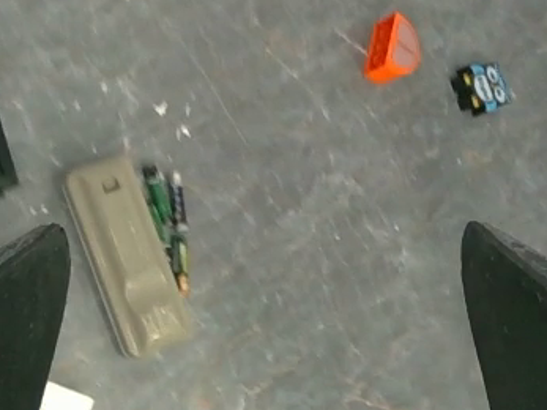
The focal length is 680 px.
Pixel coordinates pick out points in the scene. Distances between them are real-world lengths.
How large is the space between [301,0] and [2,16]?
27.3cm

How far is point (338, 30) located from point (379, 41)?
41 millimetres

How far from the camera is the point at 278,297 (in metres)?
0.54

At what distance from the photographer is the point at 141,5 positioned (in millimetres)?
516

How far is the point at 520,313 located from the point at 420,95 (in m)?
0.59

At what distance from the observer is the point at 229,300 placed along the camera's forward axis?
0.51m

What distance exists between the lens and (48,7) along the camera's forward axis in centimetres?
47.3

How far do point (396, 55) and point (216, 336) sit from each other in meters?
0.31

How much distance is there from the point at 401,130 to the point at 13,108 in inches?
14.30

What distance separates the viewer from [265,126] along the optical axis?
1.845 ft

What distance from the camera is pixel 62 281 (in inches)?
5.66

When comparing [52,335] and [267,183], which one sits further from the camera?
[267,183]

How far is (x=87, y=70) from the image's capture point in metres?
0.48

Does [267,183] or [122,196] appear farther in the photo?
[267,183]

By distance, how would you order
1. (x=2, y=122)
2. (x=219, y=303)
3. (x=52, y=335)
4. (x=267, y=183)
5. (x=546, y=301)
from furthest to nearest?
(x=267, y=183), (x=219, y=303), (x=2, y=122), (x=52, y=335), (x=546, y=301)

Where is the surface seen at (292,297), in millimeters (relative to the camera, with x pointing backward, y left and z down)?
(-546, -15, 72)

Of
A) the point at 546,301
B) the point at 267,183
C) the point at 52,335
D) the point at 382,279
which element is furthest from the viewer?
the point at 382,279

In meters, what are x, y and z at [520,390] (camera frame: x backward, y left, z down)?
(-0.115, -0.041, 0.030)

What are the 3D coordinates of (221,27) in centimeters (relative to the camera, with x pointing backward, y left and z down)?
(-55.6, 4.4, -14.8)

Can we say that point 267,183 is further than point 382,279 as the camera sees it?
No

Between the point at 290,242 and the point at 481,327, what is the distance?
421 millimetres

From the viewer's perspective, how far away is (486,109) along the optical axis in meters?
0.71

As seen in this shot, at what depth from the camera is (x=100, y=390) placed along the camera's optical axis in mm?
446
